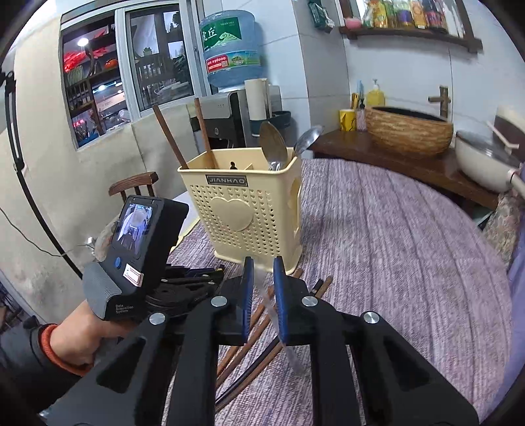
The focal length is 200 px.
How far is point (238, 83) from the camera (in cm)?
74.7
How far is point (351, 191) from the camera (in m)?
0.409
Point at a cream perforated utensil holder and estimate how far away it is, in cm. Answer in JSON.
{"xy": [248, 207], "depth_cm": 21.6}
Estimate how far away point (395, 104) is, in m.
0.741
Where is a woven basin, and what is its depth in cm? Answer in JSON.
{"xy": [414, 133], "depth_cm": 46.1}
